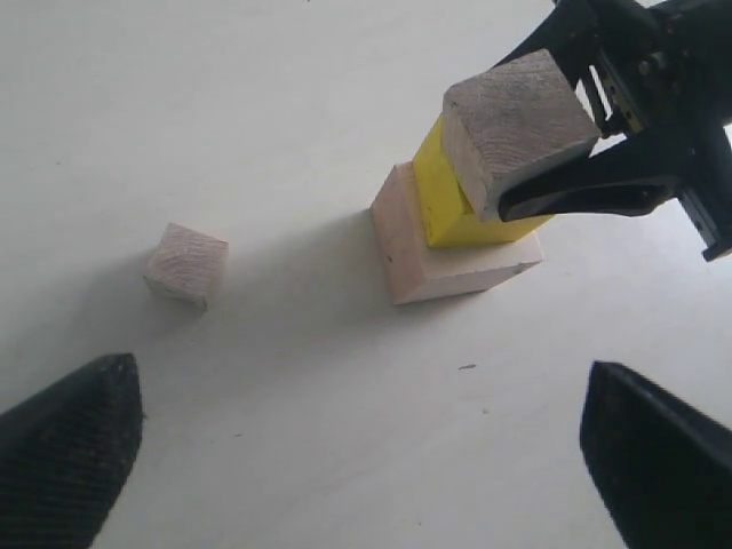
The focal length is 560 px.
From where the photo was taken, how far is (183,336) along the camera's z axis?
37.2cm

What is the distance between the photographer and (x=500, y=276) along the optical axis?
365 millimetres

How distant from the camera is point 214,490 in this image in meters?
0.349

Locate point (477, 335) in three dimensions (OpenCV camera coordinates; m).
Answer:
(0.084, 0.064, 0.415)

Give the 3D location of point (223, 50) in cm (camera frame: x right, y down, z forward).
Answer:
(-10.9, -15.5, 44.1)

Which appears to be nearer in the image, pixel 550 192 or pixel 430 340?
pixel 550 192

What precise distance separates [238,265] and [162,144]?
10.5cm

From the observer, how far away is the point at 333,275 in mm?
406

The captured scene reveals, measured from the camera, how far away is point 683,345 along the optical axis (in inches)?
17.69

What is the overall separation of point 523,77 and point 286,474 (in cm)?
27.3

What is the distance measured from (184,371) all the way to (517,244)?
0.745 ft

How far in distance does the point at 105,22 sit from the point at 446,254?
312 mm

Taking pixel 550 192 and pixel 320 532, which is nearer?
pixel 550 192

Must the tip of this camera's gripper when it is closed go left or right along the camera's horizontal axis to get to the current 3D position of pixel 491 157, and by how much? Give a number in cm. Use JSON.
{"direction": "right", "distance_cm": 5.1}

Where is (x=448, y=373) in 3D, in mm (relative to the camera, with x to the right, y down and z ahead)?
(61, 89, 402)

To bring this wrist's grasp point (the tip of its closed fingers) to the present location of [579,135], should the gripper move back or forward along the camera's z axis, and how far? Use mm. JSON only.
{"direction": "forward", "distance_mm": 107}

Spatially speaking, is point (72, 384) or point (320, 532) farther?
point (320, 532)

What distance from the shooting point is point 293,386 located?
1.236 feet

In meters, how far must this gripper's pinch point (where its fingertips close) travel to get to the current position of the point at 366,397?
0.274

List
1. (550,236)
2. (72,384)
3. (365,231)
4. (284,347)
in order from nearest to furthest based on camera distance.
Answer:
(72,384) → (284,347) → (365,231) → (550,236)

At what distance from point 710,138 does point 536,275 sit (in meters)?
0.242

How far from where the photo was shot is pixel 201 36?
44.1 cm

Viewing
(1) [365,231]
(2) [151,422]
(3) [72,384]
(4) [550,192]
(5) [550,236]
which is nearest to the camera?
(3) [72,384]

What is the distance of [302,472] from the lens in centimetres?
36.2

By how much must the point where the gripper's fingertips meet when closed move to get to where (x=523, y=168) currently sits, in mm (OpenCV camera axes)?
(64, -65, 112)

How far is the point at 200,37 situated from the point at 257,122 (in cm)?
8.4

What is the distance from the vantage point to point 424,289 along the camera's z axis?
367 millimetres
